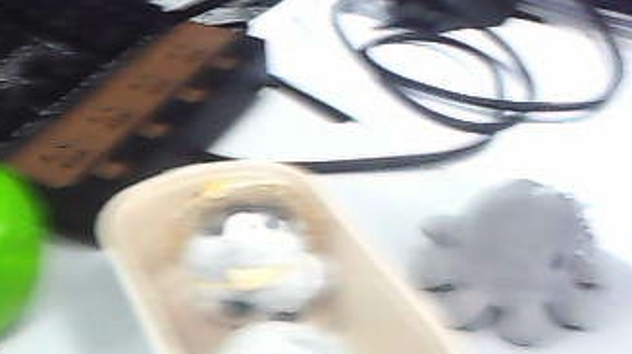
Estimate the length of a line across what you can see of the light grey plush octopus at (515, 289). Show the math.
True size ≈ 7.4 cm
Edge pixels: (482, 195), (534, 344)
Size in the image = √((534 − 482)² + (344 − 195)²) = 158 px
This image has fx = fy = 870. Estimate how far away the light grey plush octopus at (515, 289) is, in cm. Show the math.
Depth = focal length × true size / size in the image = 870 × 7.4 / 158 = 40.7 cm
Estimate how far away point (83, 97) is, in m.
0.532
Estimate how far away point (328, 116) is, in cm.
58.5
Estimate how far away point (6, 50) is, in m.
0.560
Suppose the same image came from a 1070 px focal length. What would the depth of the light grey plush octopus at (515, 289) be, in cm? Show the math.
Depth = focal length × true size / size in the image = 1070 × 7.4 / 158 = 50.1 cm
